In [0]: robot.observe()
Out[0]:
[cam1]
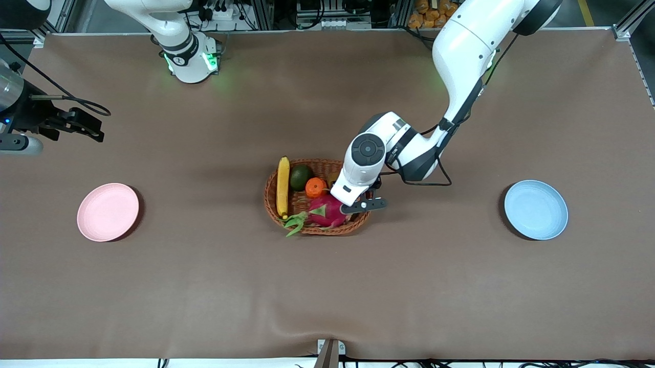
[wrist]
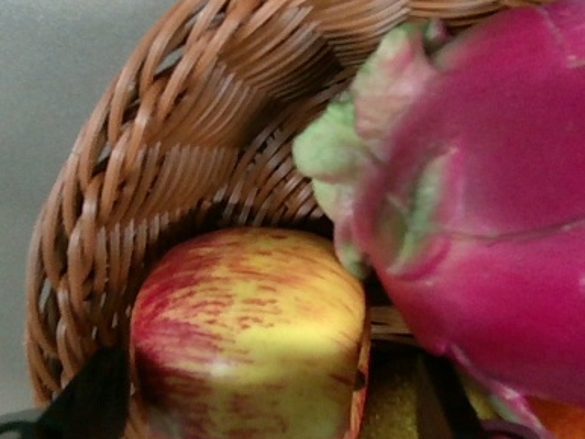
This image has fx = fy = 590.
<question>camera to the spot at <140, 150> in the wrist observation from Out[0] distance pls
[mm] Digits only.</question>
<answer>138</answer>
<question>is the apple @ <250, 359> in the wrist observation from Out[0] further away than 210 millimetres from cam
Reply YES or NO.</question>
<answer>NO</answer>
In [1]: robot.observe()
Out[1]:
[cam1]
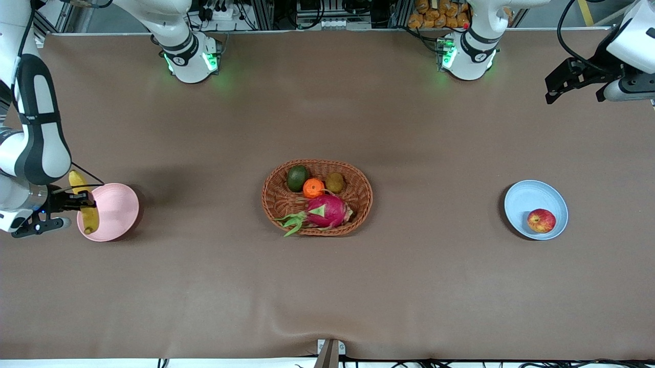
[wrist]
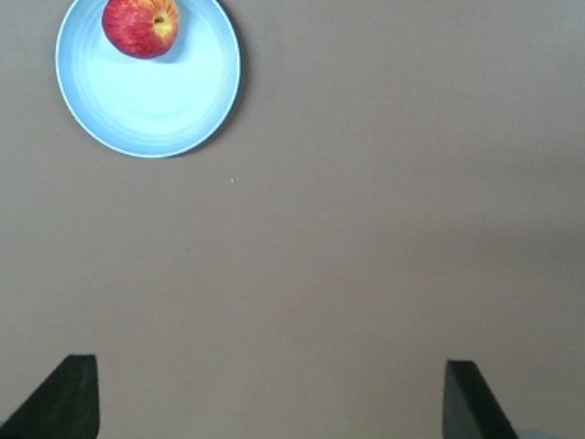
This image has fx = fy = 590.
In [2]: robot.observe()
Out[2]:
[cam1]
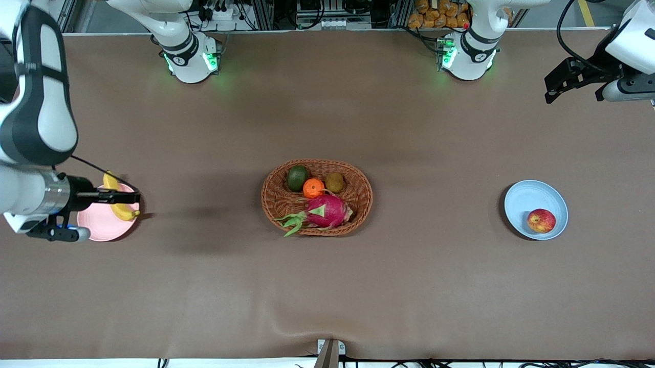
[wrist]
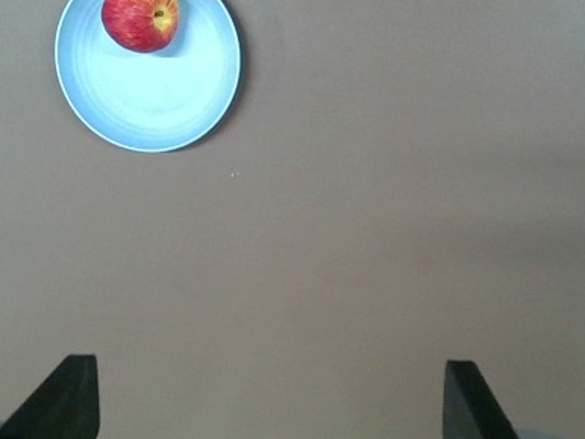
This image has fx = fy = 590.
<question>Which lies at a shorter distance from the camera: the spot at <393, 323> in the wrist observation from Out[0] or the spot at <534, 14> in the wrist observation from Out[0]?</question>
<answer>spot at <534, 14> in the wrist observation from Out[0]</answer>
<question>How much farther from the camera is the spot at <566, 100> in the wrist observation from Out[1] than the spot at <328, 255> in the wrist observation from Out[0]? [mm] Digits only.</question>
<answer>463</answer>
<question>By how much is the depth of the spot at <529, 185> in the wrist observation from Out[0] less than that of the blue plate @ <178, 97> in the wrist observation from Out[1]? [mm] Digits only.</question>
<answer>529</answer>
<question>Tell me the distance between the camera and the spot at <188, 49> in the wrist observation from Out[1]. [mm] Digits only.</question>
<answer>619</answer>
